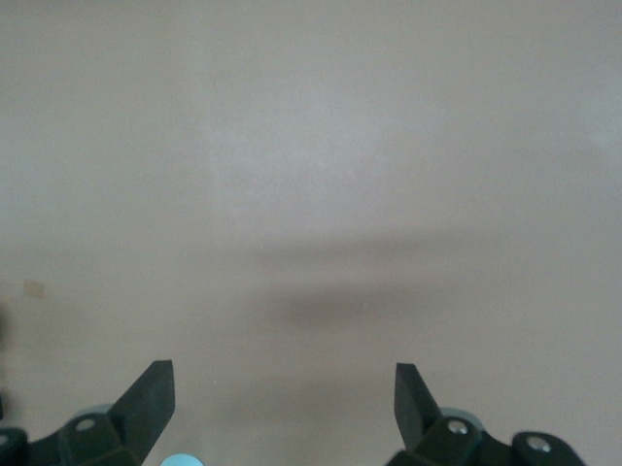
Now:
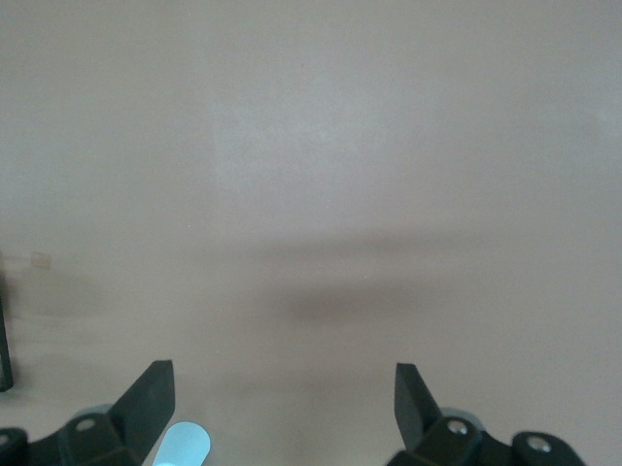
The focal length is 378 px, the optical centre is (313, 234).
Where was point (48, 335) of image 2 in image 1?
[40, 363]
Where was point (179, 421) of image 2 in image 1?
[174, 453]
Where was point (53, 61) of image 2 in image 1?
[49, 88]
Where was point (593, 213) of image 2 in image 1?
[593, 239]
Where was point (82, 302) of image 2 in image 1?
[75, 330]
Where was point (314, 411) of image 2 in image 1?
[312, 440]
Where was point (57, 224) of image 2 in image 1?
[51, 251]
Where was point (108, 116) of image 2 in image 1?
[103, 143]
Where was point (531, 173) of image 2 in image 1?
[530, 199]
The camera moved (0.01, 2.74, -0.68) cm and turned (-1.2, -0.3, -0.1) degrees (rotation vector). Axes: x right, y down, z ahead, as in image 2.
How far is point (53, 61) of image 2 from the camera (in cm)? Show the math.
Match in image 1: (49, 88)
Lens distortion: small
Without the rotation = (49, 88) rotated by (1.2, 0.3, 0.1) degrees = (50, 79)
Disparity in y = 79 − 61 = 18 px
Pixels from centre = 79 − 234 = -155 px
Depth = (focal length × move down − pixels from centre × move ahead) ÷ disparity = (378 × 2.74 − (-155) × (-0.68)) ÷ 18 = (1035.72 − 105.4) ÷ 18 = 930.32 ÷ 18 = 51.7 cm
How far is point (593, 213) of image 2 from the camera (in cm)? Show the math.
Match in image 1: (593, 239)
Lens distortion: small
Without the rotation = (593, 239) rotated by (1.2, 0.3, 0.1) degrees = (596, 232)
Disparity in y = 232 − 213 = 19 px
Pixels from centre = 232 − 234 = -2 px
Depth = (focal length × move down − pixels from centre × move ahead) ÷ disparity = (378 × 2.74 − (-2) × (-0.68)) ÷ 19 = (1035.72 − 1.36) ÷ 19 = 1034.36 ÷ 19 = 54.4 cm
